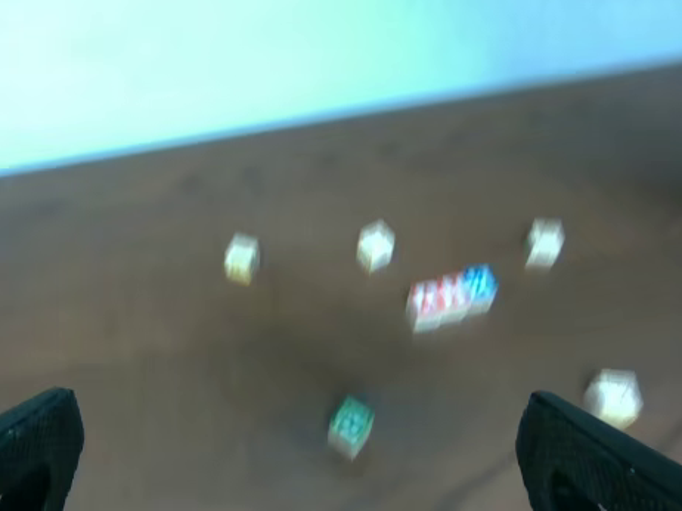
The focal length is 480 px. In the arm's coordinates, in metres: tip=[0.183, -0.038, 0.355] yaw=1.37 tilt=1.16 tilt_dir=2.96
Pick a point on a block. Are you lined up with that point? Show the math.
Block: pixel (349, 429)
Going straight down, the gripper lands: below the image
Offset right in the image: about 0.035 m
Offset up in the image: about 0.116 m
Image right, in the arm's axes = (cos(yaw), sin(yaw)) = (cos(1.37), sin(1.37)) = (0.199, 0.980)
Image up, in the arm's axes = (-sin(yaw), cos(yaw)) = (-0.980, 0.199)
Move = offset right * image right + offset up * image up = 0.035 * (0.199, 0.980) + 0.116 * (-0.980, 0.199) = (-0.107, 0.057) m
New position = tip + move = (0.183, -0.038) + (-0.107, 0.057) = (0.076, 0.019) m
Length of the move = sqrt((-0.107)^2 + 0.057^2) = 0.121 m
Lined up (within 0.02 m)? 0.121 >= 0.02, so no
